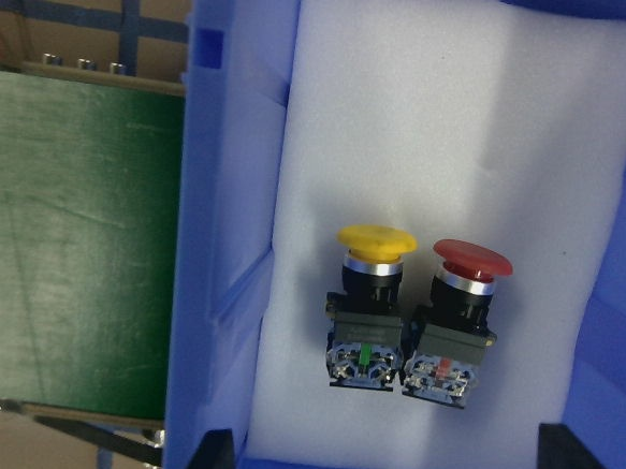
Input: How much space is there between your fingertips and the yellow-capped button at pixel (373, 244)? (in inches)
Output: 3.7
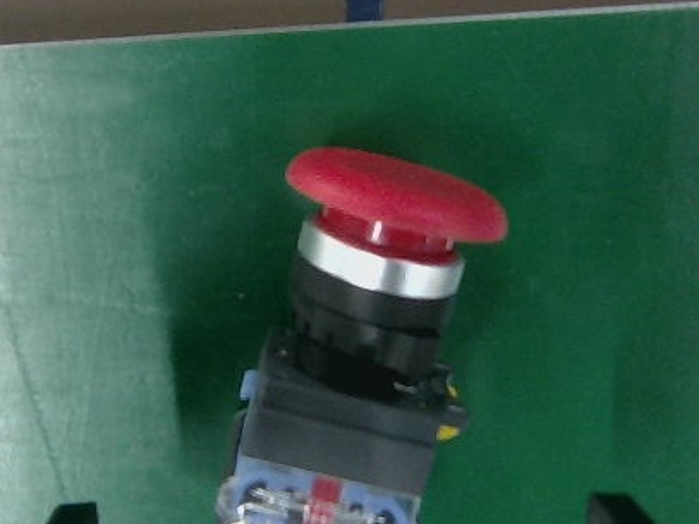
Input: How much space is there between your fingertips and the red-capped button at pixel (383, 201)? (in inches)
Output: 2.5
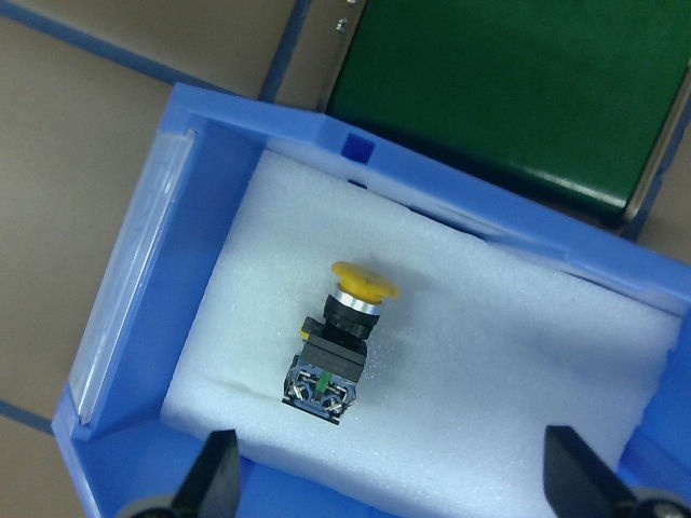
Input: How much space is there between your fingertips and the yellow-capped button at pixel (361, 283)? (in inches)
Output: 4.4
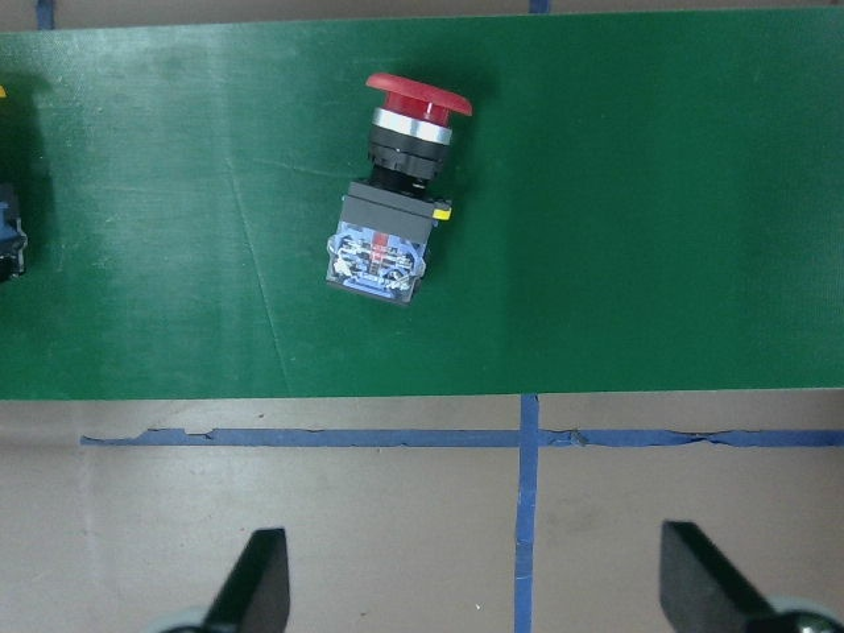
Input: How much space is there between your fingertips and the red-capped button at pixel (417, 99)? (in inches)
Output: 5.8
